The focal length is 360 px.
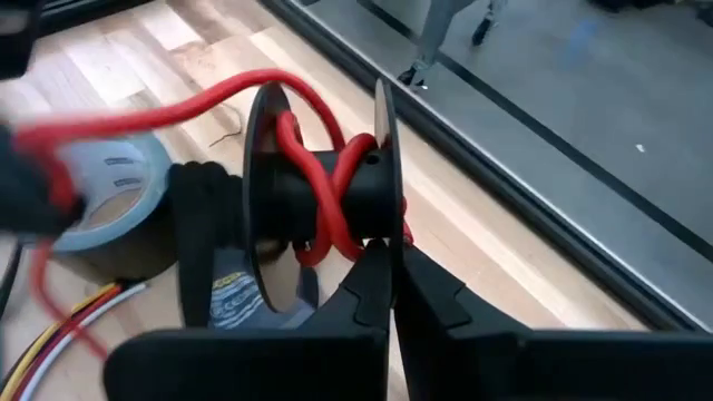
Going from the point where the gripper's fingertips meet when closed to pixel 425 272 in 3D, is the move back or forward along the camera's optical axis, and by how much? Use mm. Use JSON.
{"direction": "back", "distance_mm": 28}

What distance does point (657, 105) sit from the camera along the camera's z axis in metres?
1.718

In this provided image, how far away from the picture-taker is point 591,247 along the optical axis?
323 millimetres

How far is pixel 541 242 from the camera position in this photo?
33.8cm

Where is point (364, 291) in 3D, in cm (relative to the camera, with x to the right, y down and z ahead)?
(0.2, 1.8, 7.1)

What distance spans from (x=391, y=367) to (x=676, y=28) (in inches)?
111.04

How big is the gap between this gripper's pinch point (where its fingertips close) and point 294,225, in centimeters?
3.2

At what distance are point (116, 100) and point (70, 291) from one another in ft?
0.664

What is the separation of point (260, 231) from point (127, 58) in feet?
1.368

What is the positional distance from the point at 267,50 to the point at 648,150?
69.98 inches

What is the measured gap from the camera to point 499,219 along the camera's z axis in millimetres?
346

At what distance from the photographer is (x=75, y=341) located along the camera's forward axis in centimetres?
25.7

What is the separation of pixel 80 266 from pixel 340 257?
0.188 metres

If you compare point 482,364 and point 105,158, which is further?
point 105,158

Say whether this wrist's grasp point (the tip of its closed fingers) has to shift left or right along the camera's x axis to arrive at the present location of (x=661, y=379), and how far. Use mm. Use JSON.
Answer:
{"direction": "right", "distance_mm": 19}

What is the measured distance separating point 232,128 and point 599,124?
5.765 feet

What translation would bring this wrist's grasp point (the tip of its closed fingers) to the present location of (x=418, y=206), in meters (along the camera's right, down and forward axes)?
(0.050, -0.010, 0.237)

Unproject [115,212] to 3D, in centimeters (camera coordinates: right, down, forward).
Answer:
(-20.7, 1.2, 31.0)

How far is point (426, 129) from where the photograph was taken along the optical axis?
380mm

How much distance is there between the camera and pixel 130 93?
0.381m

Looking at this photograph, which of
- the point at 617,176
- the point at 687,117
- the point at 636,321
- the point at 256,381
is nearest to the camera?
the point at 256,381

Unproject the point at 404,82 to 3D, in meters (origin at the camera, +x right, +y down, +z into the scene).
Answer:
(0.204, -0.471, 1.479)

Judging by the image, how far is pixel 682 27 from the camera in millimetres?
2102

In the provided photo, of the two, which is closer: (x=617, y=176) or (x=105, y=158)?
(x=105, y=158)

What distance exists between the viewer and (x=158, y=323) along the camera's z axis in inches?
10.61

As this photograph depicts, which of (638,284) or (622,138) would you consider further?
(622,138)

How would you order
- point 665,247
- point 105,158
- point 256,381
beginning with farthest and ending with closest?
point 665,247
point 105,158
point 256,381
